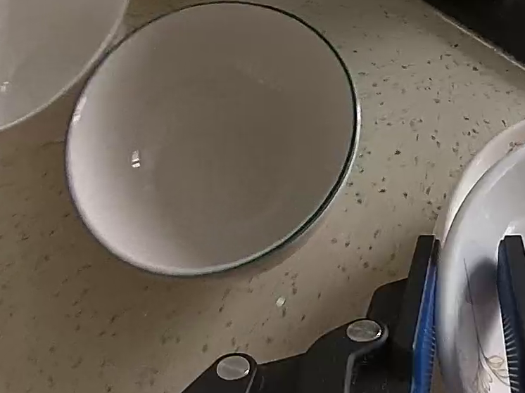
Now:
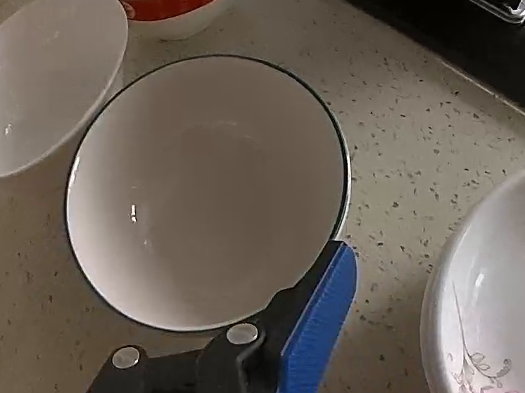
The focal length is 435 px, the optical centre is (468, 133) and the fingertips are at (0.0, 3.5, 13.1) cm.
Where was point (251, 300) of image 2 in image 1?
[260, 239]
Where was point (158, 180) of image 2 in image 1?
[164, 126]
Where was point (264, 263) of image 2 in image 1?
[273, 204]
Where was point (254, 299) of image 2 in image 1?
[262, 237]
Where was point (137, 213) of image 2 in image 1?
[140, 159]
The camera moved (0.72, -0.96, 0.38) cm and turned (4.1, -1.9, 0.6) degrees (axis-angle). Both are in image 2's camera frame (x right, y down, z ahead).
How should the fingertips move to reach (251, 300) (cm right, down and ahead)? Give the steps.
In image 1: (260, 239)
Lens distortion: too large to triangulate
Depth by eye ≈ 14.3 cm
Right of the camera ≈ -8.3 cm
Down from the camera ≈ 6.4 cm
From the fingertips = (right, down, depth) − fingertips = (-8.3, 6.4, 14.3) − (0.0, 3.5, 13.1) = (-8.3, 2.9, 1.2) cm
Between the fingers? no
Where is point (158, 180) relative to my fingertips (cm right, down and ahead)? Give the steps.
In image 1: (164, 126)
Lens distortion: too large to triangulate
Depth by eye ≈ 15.1 cm
Right of the camera ≈ -13.3 cm
Down from the camera ≈ 2.0 cm
From the fingertips = (right, down, depth) − fingertips = (-13.3, 2.0, 15.1) − (0.0, 3.5, 13.1) = (-13.3, -1.5, 2.0) cm
Between the fingers? no
